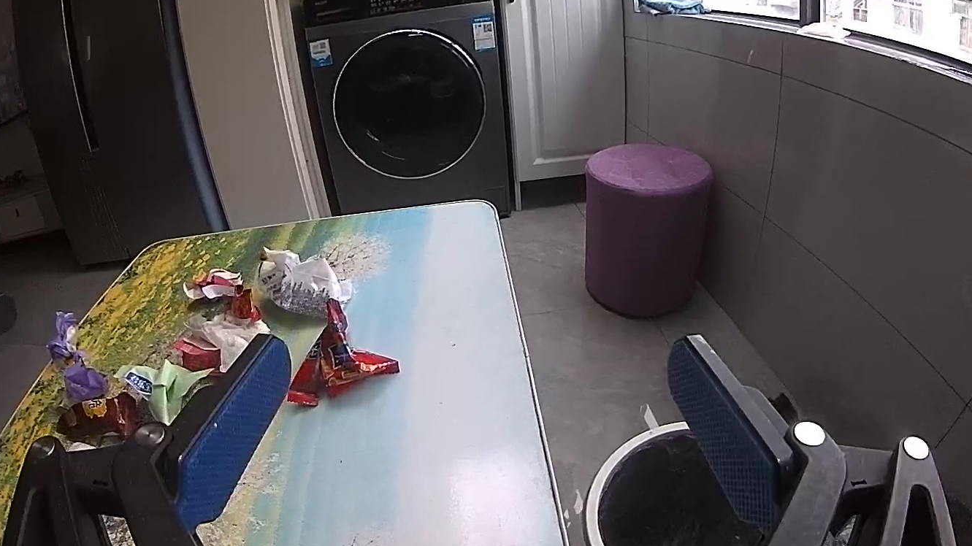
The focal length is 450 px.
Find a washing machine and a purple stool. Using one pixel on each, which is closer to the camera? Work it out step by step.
Washing machine: at (404, 62), depth ~ 131.5 cm
Purple stool: at (647, 193), depth ~ 89.7 cm
Depths: 89.7 < 131.5
Closer to the camera: purple stool
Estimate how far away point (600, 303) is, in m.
1.113
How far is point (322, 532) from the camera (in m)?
0.218
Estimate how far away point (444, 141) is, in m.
1.434
